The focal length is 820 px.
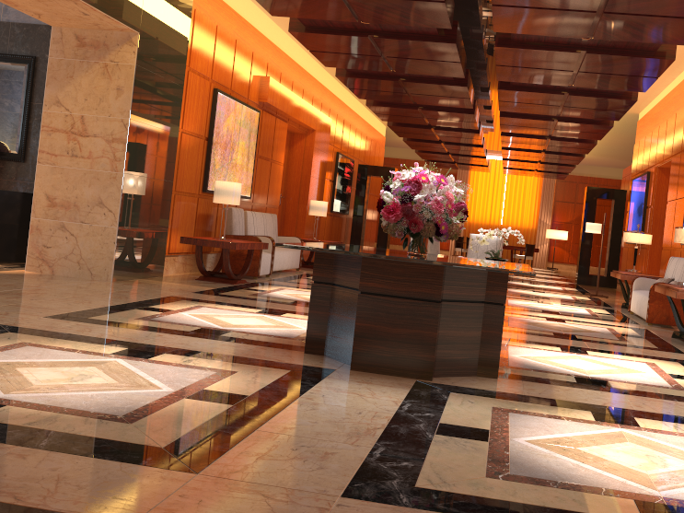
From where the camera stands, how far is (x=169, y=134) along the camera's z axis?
10050 mm

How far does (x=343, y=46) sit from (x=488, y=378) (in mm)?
6740

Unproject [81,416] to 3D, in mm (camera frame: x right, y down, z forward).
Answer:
(-1074, 660, 3473)

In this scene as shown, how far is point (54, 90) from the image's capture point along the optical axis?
9.18 meters

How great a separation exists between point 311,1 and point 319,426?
6265mm

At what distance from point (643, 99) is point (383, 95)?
5.98 meters

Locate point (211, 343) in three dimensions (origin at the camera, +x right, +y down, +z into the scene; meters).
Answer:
(-0.89, 0.59, 5.67)

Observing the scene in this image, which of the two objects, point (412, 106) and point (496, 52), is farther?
point (412, 106)

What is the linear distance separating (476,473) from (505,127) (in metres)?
14.5

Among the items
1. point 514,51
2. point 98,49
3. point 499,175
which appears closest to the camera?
point 98,49

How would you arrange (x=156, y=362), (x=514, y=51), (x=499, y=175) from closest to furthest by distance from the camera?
(x=156, y=362)
(x=514, y=51)
(x=499, y=175)

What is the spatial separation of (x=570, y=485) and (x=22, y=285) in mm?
6211

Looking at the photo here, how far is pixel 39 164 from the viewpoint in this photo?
30.3ft

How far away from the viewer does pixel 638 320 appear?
36.5 ft

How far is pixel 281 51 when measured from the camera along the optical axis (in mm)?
14317

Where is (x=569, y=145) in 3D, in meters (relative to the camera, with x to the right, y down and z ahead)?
(5.34, -2.59, 18.82)

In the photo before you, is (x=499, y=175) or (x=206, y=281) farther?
(x=499, y=175)

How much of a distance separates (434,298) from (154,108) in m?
5.64

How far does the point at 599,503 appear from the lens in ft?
9.70

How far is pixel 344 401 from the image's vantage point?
13.9 feet

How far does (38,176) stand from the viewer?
30.3ft

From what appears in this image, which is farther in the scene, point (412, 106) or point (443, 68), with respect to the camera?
point (412, 106)

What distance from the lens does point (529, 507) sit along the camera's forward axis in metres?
2.84
